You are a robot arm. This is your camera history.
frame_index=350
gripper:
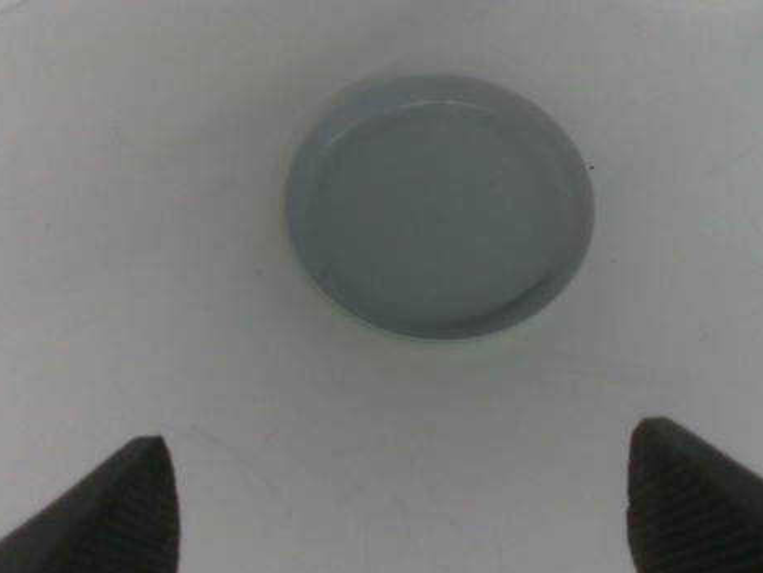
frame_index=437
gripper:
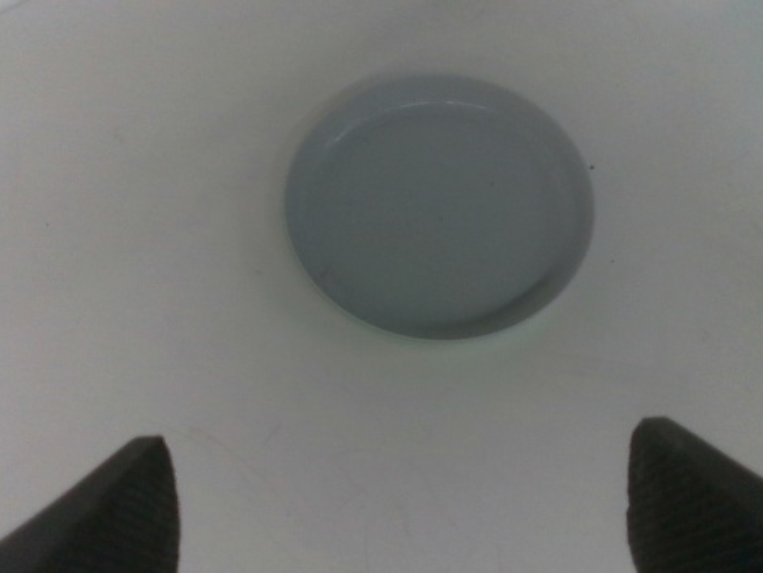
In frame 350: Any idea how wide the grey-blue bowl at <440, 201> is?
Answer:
Approximately 19.6 cm
